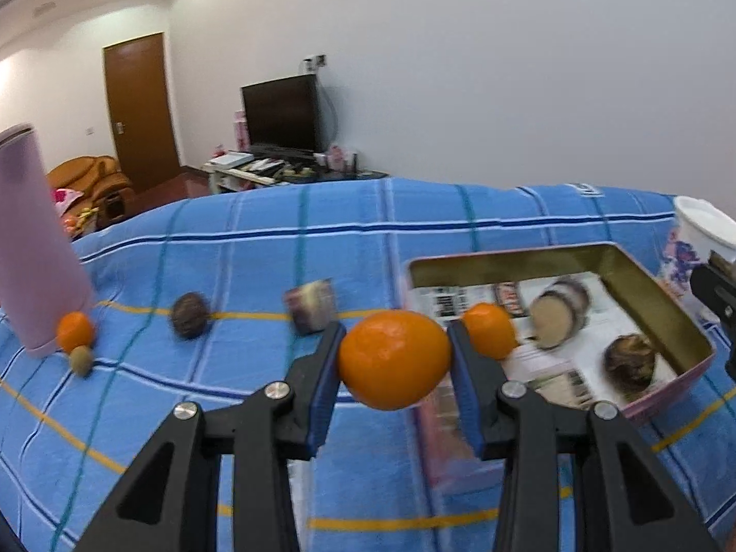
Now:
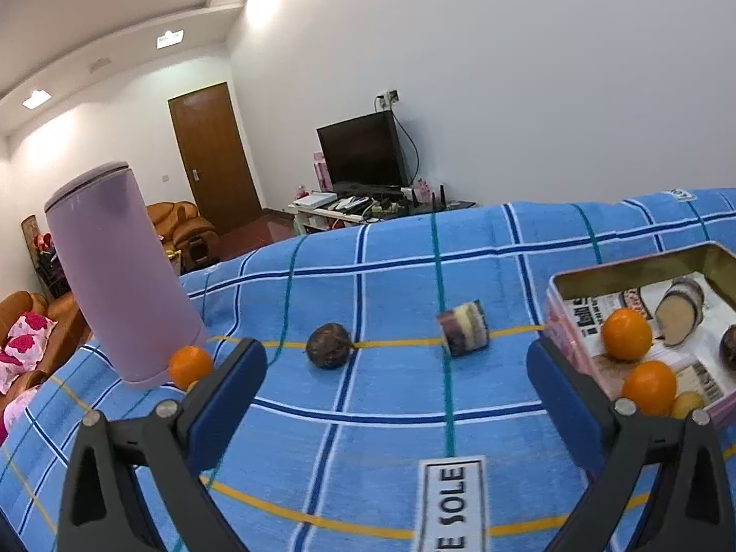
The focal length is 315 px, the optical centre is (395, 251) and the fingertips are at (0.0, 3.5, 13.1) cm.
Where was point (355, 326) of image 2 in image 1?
[215, 296]
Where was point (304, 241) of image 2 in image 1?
[185, 205]
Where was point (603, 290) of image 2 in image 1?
[475, 279]
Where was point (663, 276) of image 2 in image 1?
[550, 271]
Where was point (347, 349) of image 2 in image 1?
[204, 319]
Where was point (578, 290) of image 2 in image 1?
[444, 277]
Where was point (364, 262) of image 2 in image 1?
[235, 230]
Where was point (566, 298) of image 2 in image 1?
[424, 285]
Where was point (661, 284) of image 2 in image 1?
[545, 280]
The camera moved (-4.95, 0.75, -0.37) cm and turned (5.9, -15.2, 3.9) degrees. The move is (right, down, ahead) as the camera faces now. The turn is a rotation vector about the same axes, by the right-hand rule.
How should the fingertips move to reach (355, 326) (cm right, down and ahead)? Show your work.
Same point in image 1: (215, 296)
Lens distortion: too large to triangulate
Depth by eye ≈ 28.5 cm
Right of the camera ≈ -3.7 cm
Down from the camera ≈ 7.0 cm
Offset = (right, down, depth) - fingertips = (-3.7, 7.0, 28.5) - (0.0, 3.5, 13.1) = (-3.7, 3.5, 15.4) cm
If I closed now, would that point be between the fingertips? no
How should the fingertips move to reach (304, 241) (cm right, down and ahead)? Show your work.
Same point in image 1: (185, 205)
Lens distortion: too large to triangulate
Depth by eye ≈ 36.1 cm
Right of the camera ≈ -10.7 cm
Down from the camera ≈ -1.2 cm
Offset = (right, down, depth) - fingertips = (-10.7, -1.2, 36.1) - (0.0, 3.5, 13.1) = (-10.7, -4.7, 23.0) cm
If I closed now, would that point be between the fingertips? no
